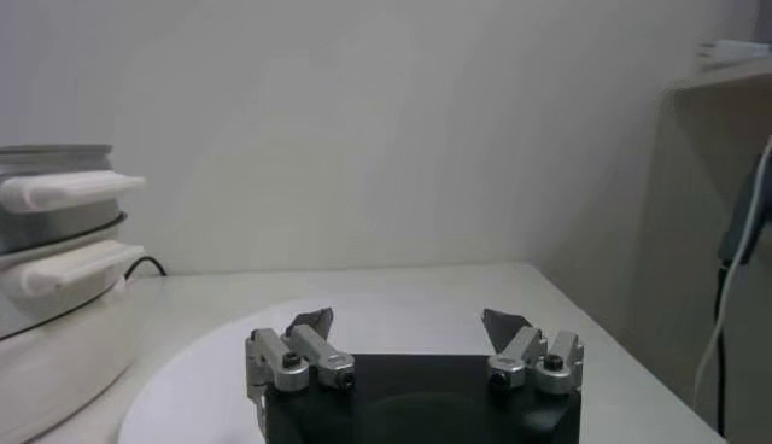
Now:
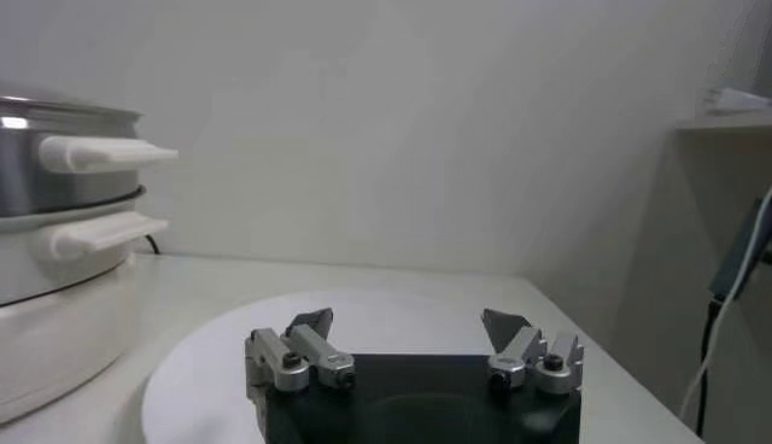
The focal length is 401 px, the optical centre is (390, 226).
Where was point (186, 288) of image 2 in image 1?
[188, 306]
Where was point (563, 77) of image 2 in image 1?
[545, 52]
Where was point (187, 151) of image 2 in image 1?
[179, 172]
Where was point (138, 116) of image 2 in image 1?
[107, 147]
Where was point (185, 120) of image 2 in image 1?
[173, 142]
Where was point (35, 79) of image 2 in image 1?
[30, 119]
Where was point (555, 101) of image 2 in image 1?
[539, 78]
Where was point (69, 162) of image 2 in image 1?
[29, 202]
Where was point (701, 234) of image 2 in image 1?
[712, 197]
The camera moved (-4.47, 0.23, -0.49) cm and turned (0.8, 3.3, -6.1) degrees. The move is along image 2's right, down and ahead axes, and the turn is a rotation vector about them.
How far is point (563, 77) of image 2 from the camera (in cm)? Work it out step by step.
Match in image 1: (545, 52)
Lens distortion: small
With the camera's turn undone = (545, 52) rotated by (-0.8, -3.3, 6.1) degrees = (535, 78)
Disparity in x = 535 - 563 = -28 px
Pixels from centre = 535 - 390 = 145 px
Depth = (focal length * move right - pixels from centre * move ahead) / disparity = (401 * (-4.47) - 145 * (-0.49)) / (-28) = (-1792.47 - (-71.05)) / (-28) = -1721.42 / (-28) = 61.5 cm
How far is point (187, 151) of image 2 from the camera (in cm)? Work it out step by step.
Match in image 1: (179, 172)
Lens distortion: small
With the camera's turn undone = (179, 172) rotated by (-0.8, -3.3, 6.1) degrees = (156, 152)
Disparity in x = 156 - 187 = -31 px
Pixels from centre = 156 - 390 = -234 px
Depth = (focal length * move right - pixels from centre * move ahead) / disparity = (401 * (-4.47) - (-234) * (-0.49)) / (-31) = (-1792.47 - 114.66) / (-31) = -1907.13 / (-31) = 61.5 cm
